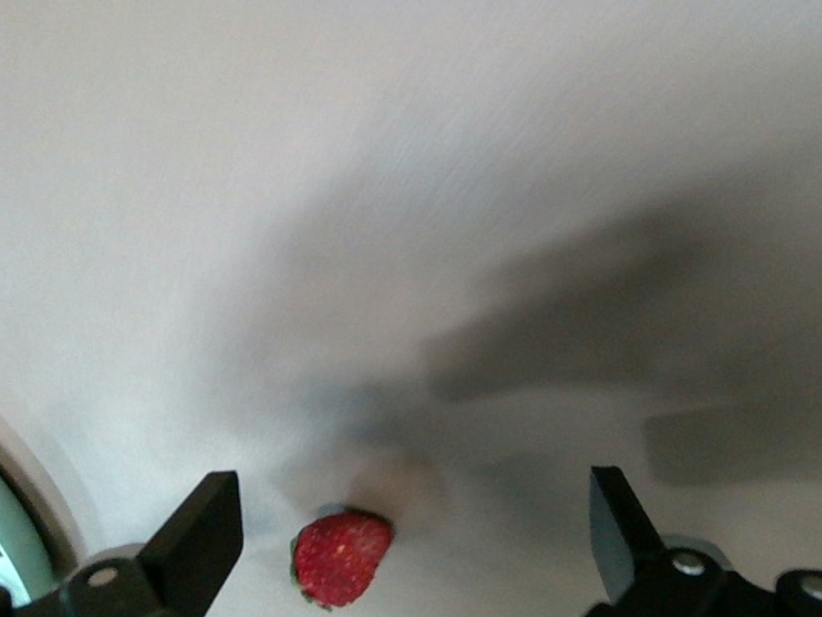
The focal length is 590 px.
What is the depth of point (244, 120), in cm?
17.6
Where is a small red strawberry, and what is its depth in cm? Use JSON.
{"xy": [337, 551], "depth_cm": 21.3}
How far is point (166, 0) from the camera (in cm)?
17.1
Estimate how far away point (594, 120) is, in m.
0.129
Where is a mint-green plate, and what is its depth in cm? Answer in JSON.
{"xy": [3, 551], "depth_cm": 32.5}
